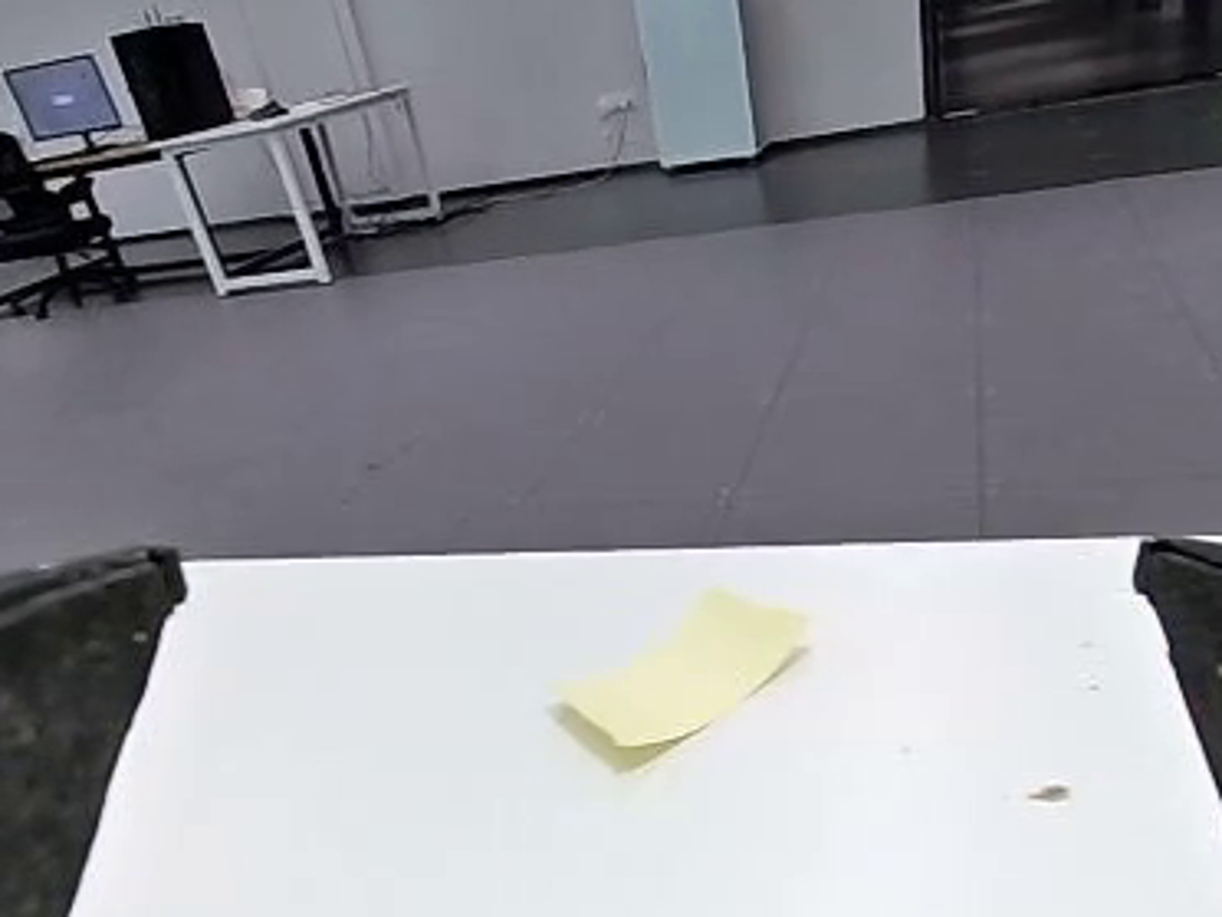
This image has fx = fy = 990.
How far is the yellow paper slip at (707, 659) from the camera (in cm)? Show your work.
Real size ≈ 8.4 cm
Opposite edges: (600, 731), (783, 609)
Size in pixels = sqrt((783 - 600)^2 + (731 - 609)^2) = 220 px
Depth = focal length * real size / size in pixels = 990 * 8.4 / 220 = 37.8 cm
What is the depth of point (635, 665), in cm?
36.4
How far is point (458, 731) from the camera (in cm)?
35.3
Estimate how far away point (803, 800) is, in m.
0.29
